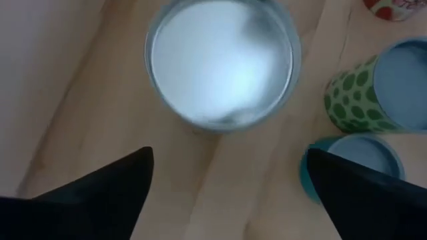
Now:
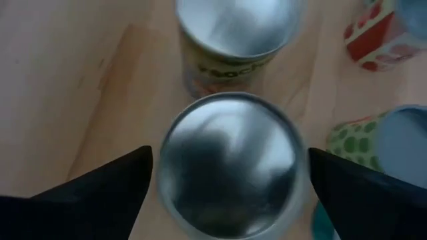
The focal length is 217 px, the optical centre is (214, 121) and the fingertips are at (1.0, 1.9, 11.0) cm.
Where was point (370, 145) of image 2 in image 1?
[369, 77]
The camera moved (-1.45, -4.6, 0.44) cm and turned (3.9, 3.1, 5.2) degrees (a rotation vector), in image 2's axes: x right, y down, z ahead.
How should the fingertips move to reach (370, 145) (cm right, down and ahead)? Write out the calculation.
In image 1: (369, 77)
Lens distortion: small
Without the rotation = (369, 77) rotated by (-3.9, -3.1, -5.2) degrees = (346, 81)
Parallax in y = 81 - 145 = -64 px
Pixels from centre = 81 - 121 = -40 px
Depth = (focal length * move down - pixels from centre * move ahead) / parallax = (217 * (-4.6) - (-40) * 0.44) / (-64) = (-998.2 - (-17.6)) / (-64) = -980.6 / (-64) = 15.3 cm
Right of the camera = (x - centre x) * depth / focal length = (370 - 214) * 15.3 / 217 = 11.0 cm
Down from the camera = (y - centre y) * depth / focal length = (145 - 121) * 15.3 / 217 = 1.7 cm
Offset = (right, down, depth) - fingertips = (11.0, 1.7, 15.3) - (1.0, 1.9, 11.0) = (10.0, -0.2, 4.3) cm
If I closed now, would that point be between the fingertips? no
